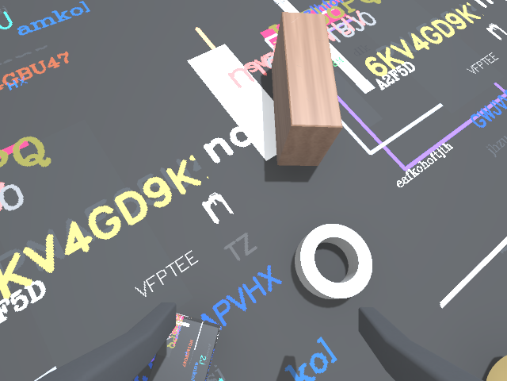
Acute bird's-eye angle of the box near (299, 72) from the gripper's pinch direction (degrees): 87°
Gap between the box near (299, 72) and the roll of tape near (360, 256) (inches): 2.2 inches
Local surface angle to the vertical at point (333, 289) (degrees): 90°
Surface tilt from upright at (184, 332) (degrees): 90°
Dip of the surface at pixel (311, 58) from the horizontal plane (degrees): 0°
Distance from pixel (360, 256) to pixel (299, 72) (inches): 5.5 inches
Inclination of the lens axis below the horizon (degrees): 68°
